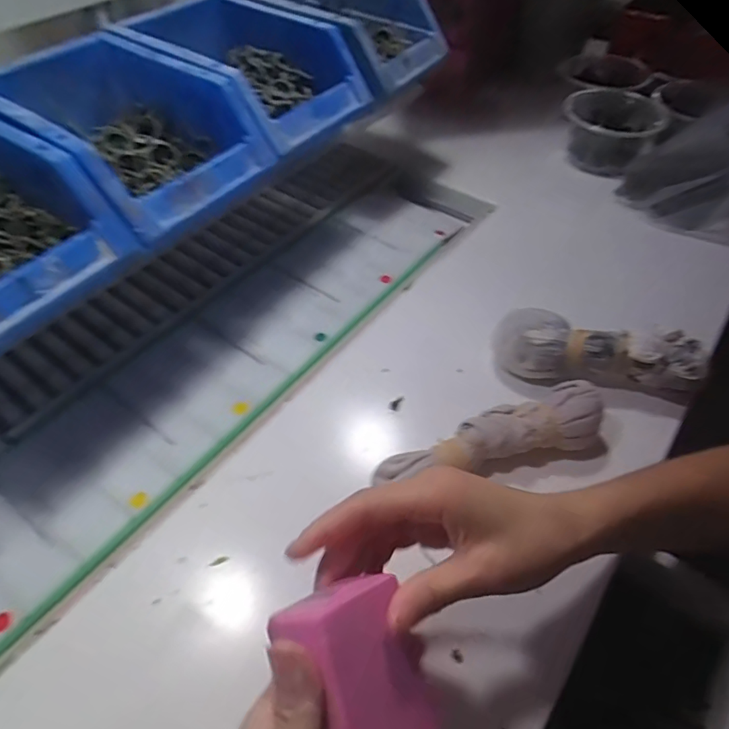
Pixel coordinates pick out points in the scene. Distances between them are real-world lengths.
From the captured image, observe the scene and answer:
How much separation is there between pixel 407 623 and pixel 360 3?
1.841 feet

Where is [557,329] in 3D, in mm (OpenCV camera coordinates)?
(151, -28, 403)

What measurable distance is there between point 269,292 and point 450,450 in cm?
23.1

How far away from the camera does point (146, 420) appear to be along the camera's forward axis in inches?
15.35

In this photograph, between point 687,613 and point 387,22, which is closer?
point 687,613

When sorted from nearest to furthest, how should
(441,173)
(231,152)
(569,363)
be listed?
(231,152), (569,363), (441,173)

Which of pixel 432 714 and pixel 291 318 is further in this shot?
pixel 291 318

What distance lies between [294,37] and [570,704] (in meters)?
0.57

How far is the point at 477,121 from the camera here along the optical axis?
805 millimetres

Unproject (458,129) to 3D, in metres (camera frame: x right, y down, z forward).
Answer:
(0.155, -0.388, 0.847)

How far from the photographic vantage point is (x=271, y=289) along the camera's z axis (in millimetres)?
486

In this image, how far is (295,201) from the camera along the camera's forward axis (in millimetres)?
586

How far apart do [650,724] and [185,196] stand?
46.4cm

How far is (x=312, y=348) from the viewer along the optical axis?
44.2cm

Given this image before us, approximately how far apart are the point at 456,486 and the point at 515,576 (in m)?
0.05

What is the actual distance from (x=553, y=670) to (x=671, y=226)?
0.47 metres

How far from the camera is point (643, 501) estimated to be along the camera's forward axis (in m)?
0.27

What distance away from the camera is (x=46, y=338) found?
45.6 centimetres

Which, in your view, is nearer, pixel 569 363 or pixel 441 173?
pixel 569 363

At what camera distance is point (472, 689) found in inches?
11.41

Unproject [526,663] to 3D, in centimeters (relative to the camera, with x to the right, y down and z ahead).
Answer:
(9.3, 17.2, 29.7)

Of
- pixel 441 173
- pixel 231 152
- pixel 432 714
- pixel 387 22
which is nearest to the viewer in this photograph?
pixel 432 714

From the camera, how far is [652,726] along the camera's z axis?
13.37 inches
